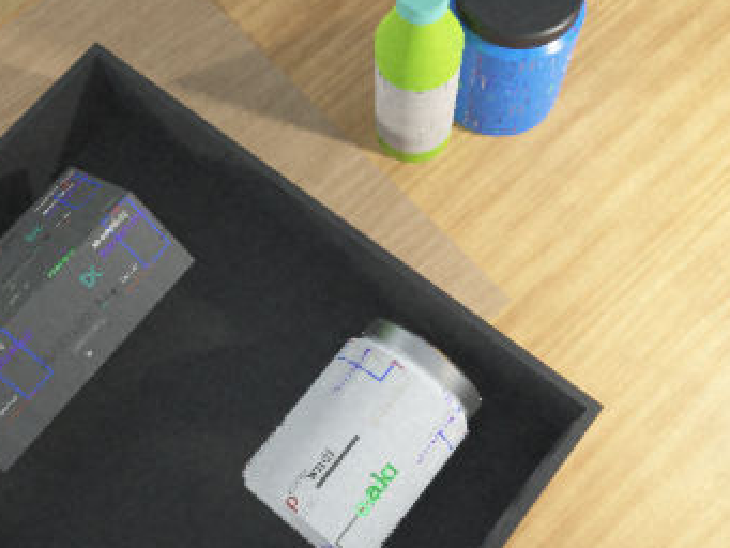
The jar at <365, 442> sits 50.7 cm from the camera.
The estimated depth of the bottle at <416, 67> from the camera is 55.4 cm.
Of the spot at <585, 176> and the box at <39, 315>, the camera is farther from the spot at <585, 176>.
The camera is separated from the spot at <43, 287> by 51.7 cm.
